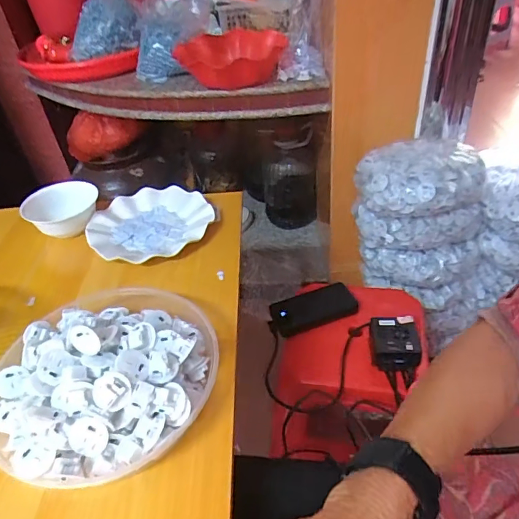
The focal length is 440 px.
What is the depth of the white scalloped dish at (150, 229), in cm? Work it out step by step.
Edges: (89, 246), (211, 204)
Physical size ≈ 19.9 cm
Size in pixels = √((211 − 89)² + (246 − 204)²) = 129 px
Distance = focal length × physical size / size in pixels = 440 × 19.9 / 129 = 67.9 cm
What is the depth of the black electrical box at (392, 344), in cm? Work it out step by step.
Edges: (396, 317), (396, 371)
Physical size ≈ 9.1 cm
Size in pixels = 371 − 317 = 54 px
Distance = focal length × physical size / size in pixels = 440 × 9.1 / 54 = 74.1 cm
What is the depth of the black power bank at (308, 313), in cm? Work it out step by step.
Edges: (271, 323), (353, 294)
Physical size ≈ 16.4 cm
Size in pixels = √((353 − 271)² + (323 − 294)²) = 87 px
Distance = focal length × physical size / size in pixels = 440 × 16.4 / 87 = 82.9 cm
